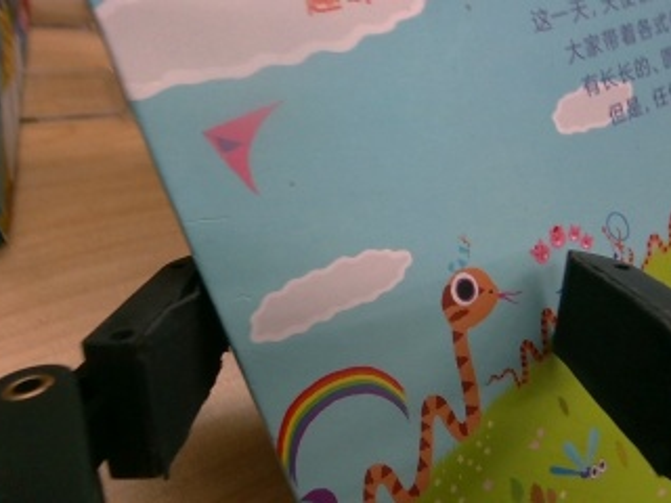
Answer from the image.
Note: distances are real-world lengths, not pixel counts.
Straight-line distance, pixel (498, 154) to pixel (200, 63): 0.069 metres.
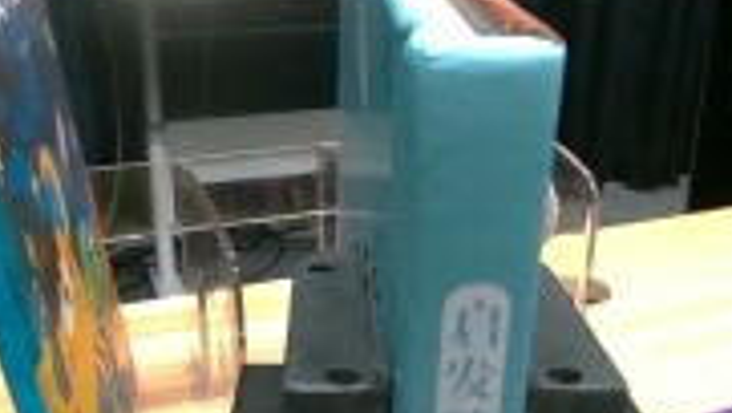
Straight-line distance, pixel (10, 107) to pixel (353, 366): 0.223 metres.
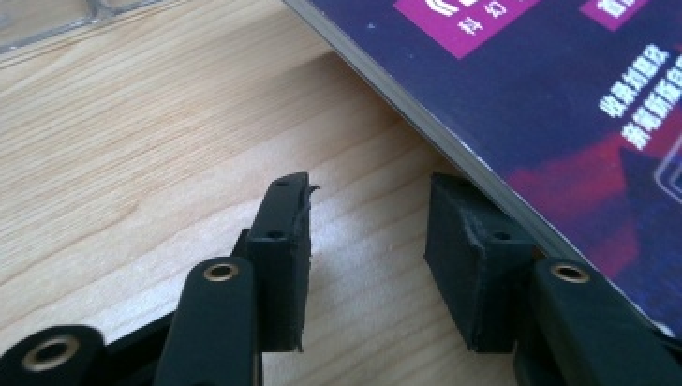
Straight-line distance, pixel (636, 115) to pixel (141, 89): 0.155 metres.
